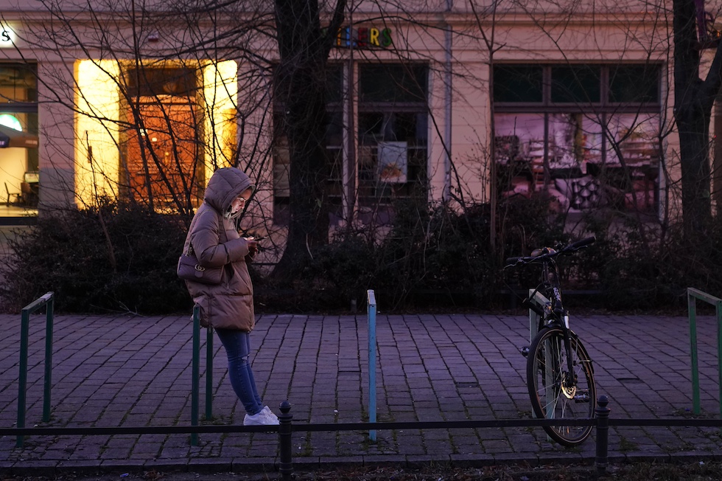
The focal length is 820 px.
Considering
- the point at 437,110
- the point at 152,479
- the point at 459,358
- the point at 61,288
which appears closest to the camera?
the point at 152,479

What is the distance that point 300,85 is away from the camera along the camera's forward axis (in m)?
11.2

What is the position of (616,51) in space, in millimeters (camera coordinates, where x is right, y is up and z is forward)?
(4932, 3651, 15883)

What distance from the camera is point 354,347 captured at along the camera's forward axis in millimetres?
8477

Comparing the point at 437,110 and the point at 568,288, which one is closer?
the point at 568,288

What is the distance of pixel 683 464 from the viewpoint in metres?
5.21

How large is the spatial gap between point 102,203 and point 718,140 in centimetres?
843

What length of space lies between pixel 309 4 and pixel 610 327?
5628 mm

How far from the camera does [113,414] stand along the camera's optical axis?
6.07 meters

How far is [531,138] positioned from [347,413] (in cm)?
1332

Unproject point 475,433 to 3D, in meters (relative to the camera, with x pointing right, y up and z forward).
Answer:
(0.81, -1.35, 5.78)

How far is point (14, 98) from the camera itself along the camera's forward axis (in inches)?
690

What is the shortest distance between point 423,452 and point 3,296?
7.33 metres

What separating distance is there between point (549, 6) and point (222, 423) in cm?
942

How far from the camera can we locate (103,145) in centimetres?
1195

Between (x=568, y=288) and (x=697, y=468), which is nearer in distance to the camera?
(x=697, y=468)

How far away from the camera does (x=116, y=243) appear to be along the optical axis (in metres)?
10.4

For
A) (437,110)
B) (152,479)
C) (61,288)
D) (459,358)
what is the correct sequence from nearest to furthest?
(152,479) < (459,358) < (61,288) < (437,110)

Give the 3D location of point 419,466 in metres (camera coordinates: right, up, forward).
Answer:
(0.37, -1.42, 5.18)

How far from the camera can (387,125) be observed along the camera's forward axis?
619 inches

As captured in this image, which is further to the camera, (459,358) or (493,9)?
(493,9)

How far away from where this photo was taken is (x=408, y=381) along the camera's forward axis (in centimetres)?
711

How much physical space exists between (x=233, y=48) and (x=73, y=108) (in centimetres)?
229
